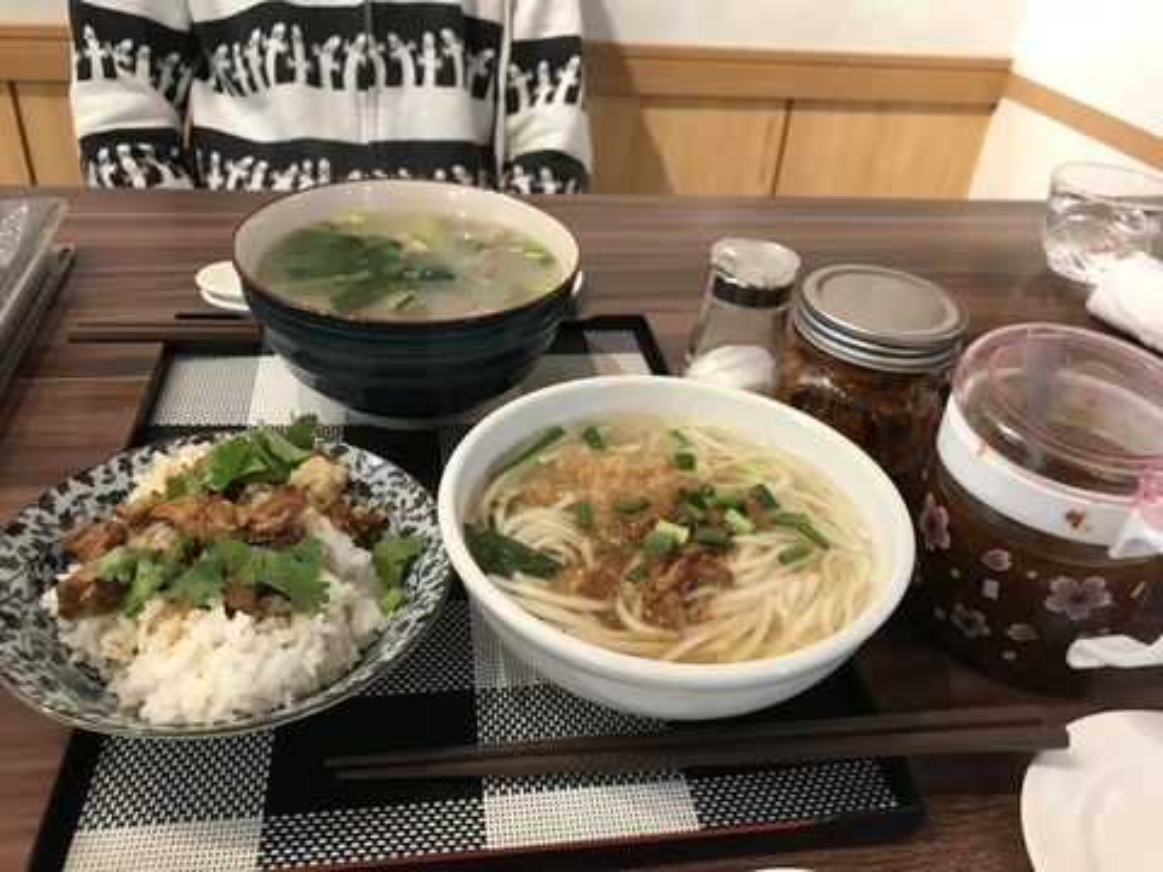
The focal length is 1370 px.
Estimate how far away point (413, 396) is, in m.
0.508
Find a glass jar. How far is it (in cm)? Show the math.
Pixel: (873, 362)
Edges: (844, 267), (914, 505)
Size in pixels = √((914 − 844)² + (505 − 267)²) = 248 px
Actual size ≈ 9.2 cm
Depth = focal length × actual size ÷ size in pixels = 1370 × 9.2 ÷ 248 = 50.8 cm
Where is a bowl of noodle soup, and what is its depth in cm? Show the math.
Pixel: (672, 541)
Edges: (439, 507), (904, 580)
Size in pixels = √((904 − 439)² + (580 − 507)²) = 471 px
Actual size ≈ 15.7 cm
Depth = focal length × actual size ÷ size in pixels = 1370 × 15.7 ÷ 471 = 45.7 cm
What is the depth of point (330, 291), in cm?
53.4
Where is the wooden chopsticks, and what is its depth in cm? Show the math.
Pixel: (725, 749)
Edges: (325, 764), (1060, 727)
Size in pixels = √((1060 − 325)² + (764 − 727)²) = 736 px
Actual size ≈ 21.8 cm
Depth = focal length × actual size ÷ size in pixels = 1370 × 21.8 ÷ 736 = 40.6 cm
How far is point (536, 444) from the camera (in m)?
0.486
